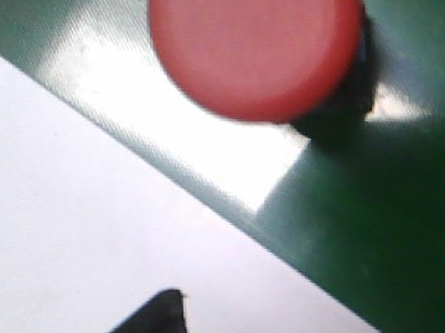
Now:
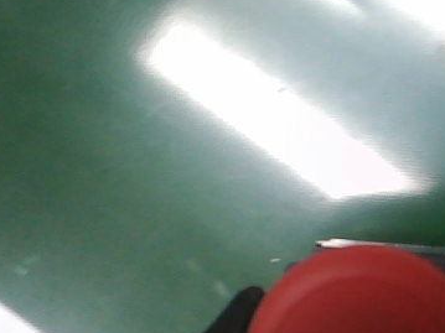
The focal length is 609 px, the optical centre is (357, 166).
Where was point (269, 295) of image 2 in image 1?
on the gripper
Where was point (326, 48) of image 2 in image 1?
out of view
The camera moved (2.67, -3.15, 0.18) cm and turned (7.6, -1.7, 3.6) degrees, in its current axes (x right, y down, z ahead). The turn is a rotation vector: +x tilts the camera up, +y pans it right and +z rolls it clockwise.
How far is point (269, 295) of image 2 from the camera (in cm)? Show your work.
In image 1: it moves with the camera, so can't triangulate
Depth by eye ≈ 9.5 cm
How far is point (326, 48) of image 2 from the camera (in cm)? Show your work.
In image 1: out of view, so can't triangulate
Depth by eye ≈ 18.6 cm
